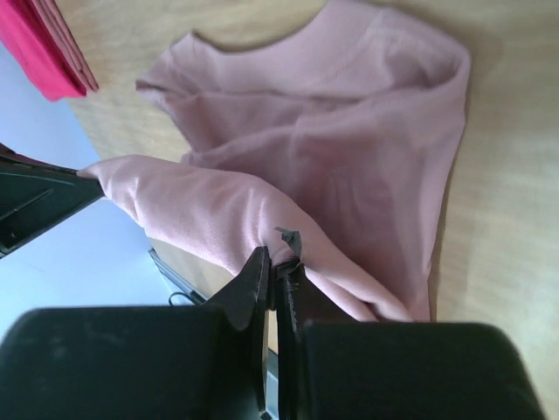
Question: Looking at this photo, what's the depth of point (234, 232)? In centimetres, please.
Answer: From the viewpoint of this photo, point (234, 232) is 18 centimeters away.

Question: How far from the camera would you say point (374, 199) is? In centimetres, please.
Answer: The distance between the lens and point (374, 199) is 19 centimeters.

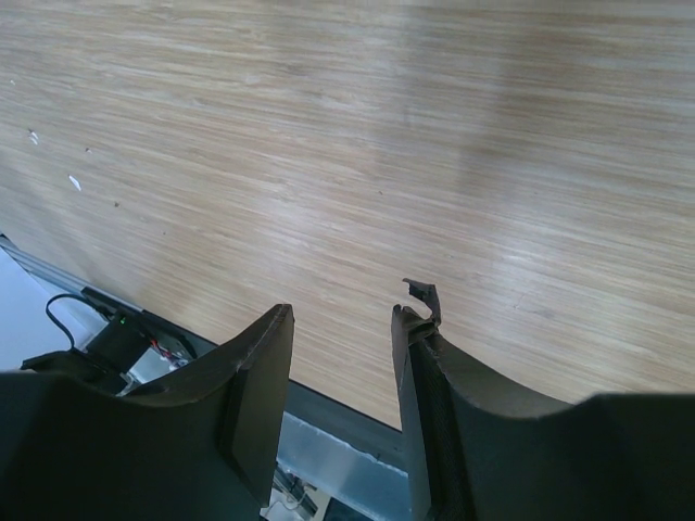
Question: Looking at this photo, what's the depth of point (576, 383)? In centimetres, please.
Answer: From the viewpoint of this photo, point (576, 383) is 22 centimeters away.

Question: How far from the camera would you say point (156, 83) is? In centimetres, please.
Answer: The distance between the lens and point (156, 83) is 21 centimeters.

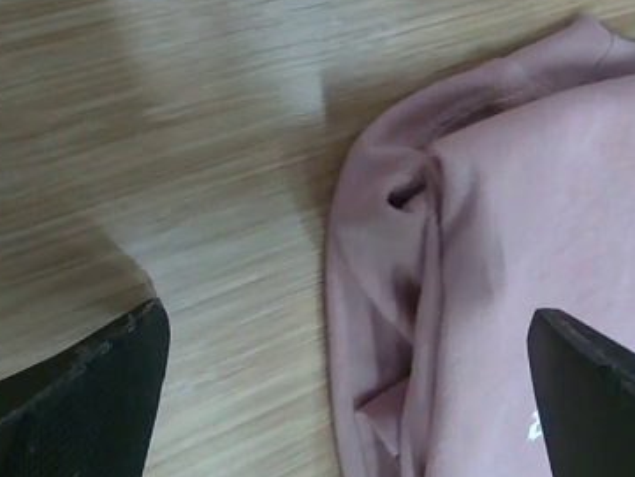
Question: Looking at this photo, what's the depth of point (551, 125)? In centimetres, please.
Answer: From the viewpoint of this photo, point (551, 125) is 15 centimeters away.

Question: How far from the camera would you say point (481, 467) is? In centimetres, please.
Answer: The distance between the lens and point (481, 467) is 19 centimeters.

